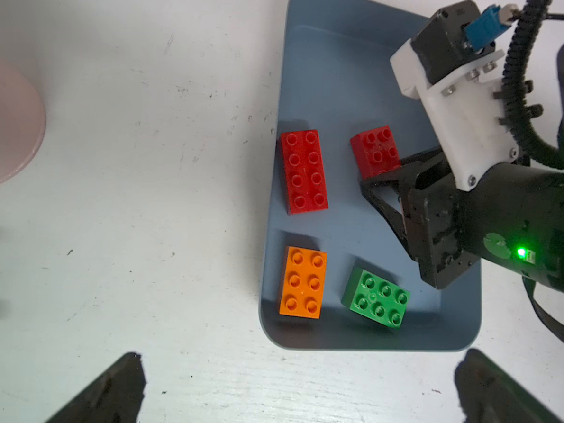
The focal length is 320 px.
In this view, is the green brick at column 373, row 298 located to the right of the fingertips? Yep.
Estimate from the photo: is the orange brick at column 306, row 262 within 10 centimetres of the gripper's fingertips in a straight line? Nope.
